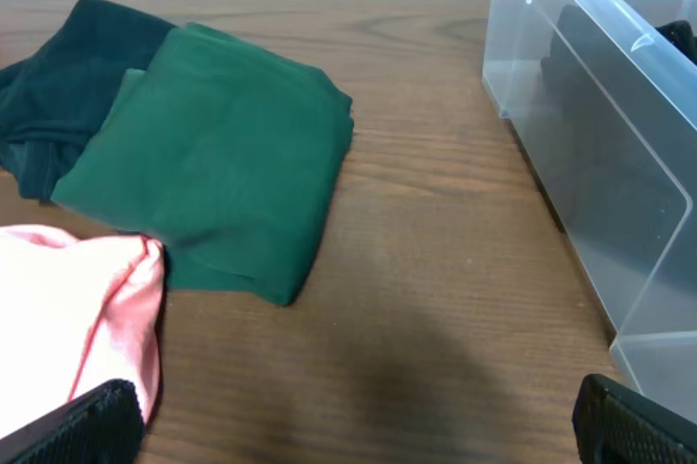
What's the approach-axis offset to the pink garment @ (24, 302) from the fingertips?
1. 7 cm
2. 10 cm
2. 10 cm
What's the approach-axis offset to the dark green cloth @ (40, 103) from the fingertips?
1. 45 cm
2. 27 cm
2. 27 cm
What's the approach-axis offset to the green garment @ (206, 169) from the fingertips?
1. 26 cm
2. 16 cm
2. 16 cm
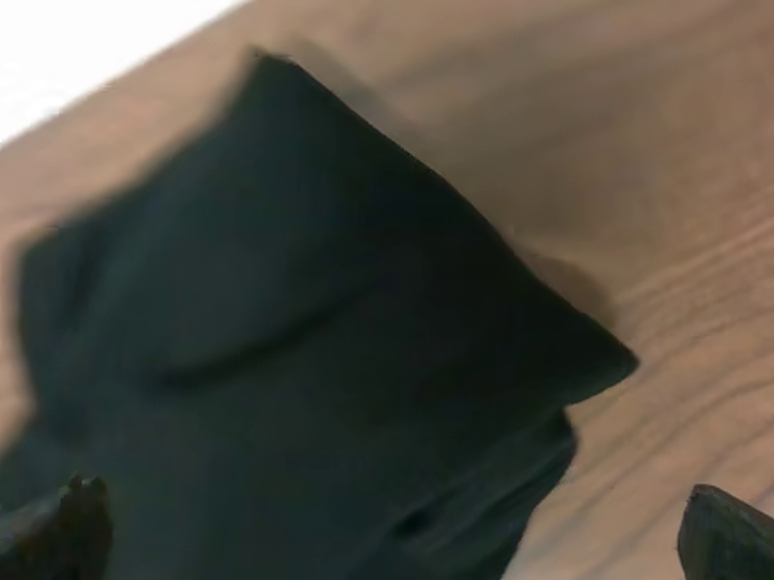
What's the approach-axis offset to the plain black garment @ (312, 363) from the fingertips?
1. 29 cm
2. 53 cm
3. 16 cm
3. 16 cm
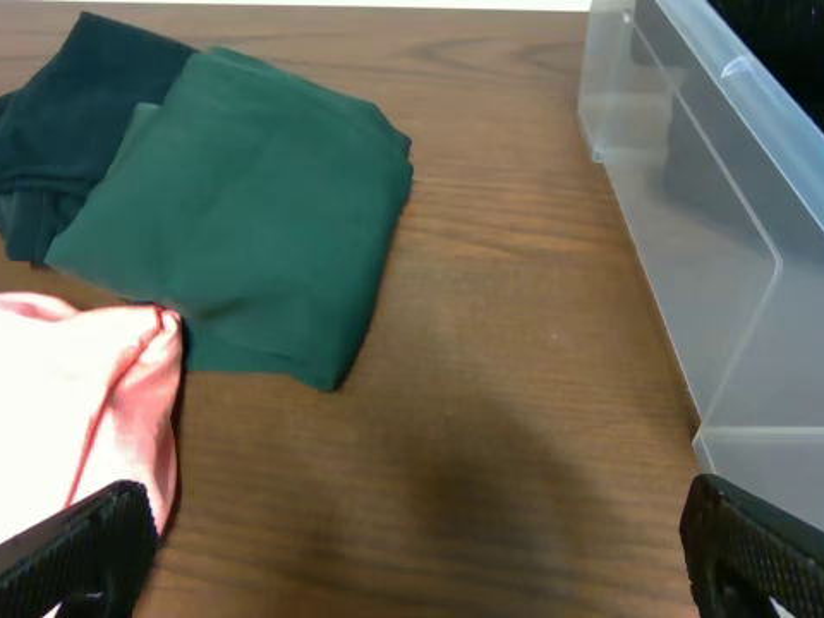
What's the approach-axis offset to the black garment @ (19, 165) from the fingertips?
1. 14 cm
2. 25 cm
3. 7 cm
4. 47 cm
2. 25 cm
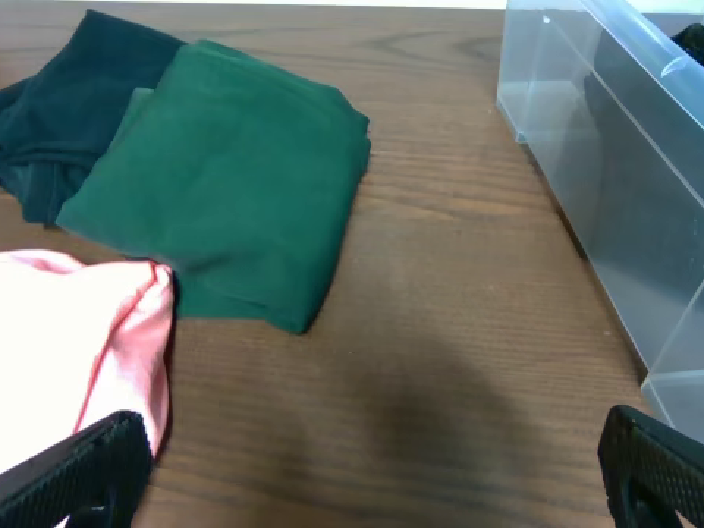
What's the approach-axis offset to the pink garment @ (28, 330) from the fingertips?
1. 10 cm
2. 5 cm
1. 10 cm
